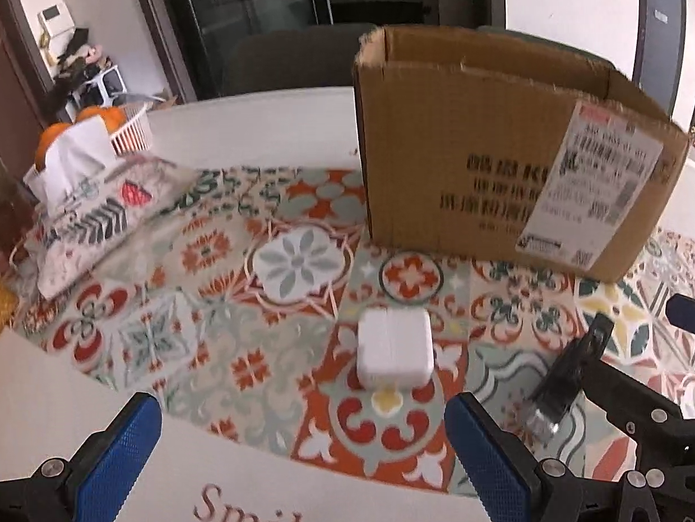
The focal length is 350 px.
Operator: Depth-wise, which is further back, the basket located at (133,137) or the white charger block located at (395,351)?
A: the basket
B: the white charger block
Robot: A: the basket
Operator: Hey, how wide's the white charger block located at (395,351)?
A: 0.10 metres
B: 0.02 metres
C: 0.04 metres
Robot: C: 0.04 metres
